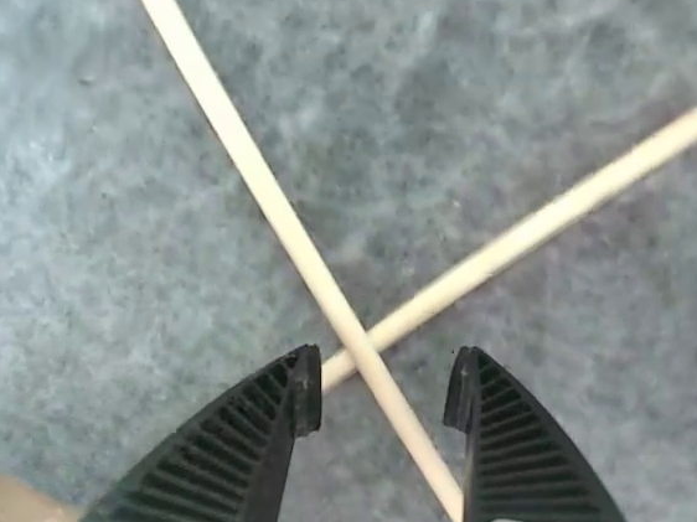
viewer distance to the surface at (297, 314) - 0.131 m.
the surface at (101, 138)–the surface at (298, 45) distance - 0.047 m.
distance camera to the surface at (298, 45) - 0.115 m.
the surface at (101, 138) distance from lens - 0.123 m.
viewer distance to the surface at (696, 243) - 0.121 m.
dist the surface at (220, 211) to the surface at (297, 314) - 0.029 m.
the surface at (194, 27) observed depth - 0.116 m.
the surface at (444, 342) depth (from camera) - 0.130 m.
